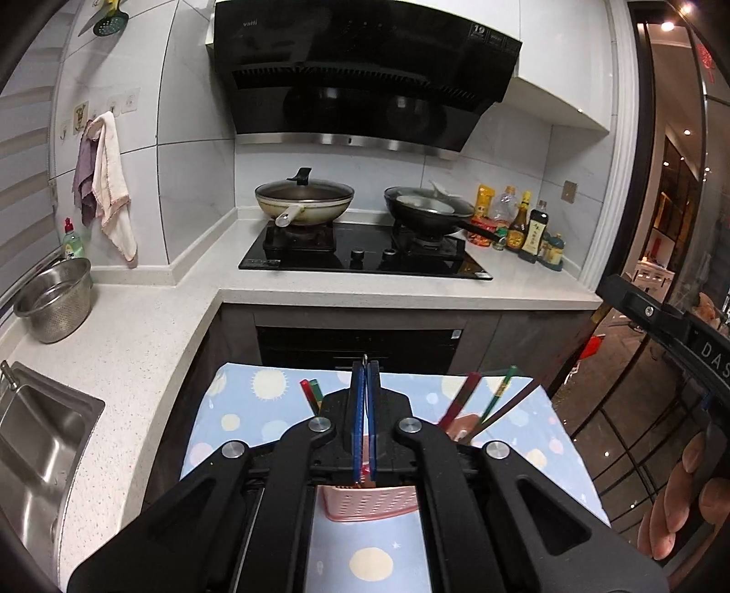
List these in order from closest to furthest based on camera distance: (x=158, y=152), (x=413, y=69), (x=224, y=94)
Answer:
(x=158, y=152) → (x=413, y=69) → (x=224, y=94)

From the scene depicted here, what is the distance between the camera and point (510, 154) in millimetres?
1077

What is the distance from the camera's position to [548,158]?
1074mm

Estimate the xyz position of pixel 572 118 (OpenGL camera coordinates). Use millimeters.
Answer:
(848, 727, -735)

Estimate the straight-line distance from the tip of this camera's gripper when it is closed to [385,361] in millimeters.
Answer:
719

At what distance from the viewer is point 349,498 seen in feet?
0.74

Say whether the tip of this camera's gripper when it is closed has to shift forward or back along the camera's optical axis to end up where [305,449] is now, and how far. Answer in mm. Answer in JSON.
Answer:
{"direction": "back", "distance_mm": 63}

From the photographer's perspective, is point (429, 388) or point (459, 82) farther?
point (459, 82)

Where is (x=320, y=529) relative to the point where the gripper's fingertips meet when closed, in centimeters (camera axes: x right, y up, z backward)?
(-5.9, -26.9, -13.6)

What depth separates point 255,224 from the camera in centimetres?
104.3

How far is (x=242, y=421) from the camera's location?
394mm

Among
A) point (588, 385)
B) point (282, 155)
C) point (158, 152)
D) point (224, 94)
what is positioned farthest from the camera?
point (588, 385)

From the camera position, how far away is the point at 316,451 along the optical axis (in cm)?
7.2

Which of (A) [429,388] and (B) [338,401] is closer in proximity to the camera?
(B) [338,401]

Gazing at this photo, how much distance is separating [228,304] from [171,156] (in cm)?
41.5

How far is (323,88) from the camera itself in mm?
743

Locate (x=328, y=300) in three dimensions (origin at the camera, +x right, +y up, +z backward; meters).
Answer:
(-0.090, -0.011, -0.674)

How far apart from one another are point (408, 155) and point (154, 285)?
103.5 cm

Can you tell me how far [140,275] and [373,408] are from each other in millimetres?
769

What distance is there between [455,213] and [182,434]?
35.56 inches

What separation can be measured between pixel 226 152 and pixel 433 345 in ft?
3.33

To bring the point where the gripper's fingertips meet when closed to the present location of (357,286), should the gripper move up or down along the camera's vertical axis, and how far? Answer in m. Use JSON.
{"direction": "up", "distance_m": 0.058}

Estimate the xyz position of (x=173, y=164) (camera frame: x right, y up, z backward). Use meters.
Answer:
(-0.482, 0.330, -0.525)

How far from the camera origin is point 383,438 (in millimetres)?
77

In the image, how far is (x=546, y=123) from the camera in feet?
3.23

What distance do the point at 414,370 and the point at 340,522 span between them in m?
0.62

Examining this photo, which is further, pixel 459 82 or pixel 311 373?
pixel 459 82
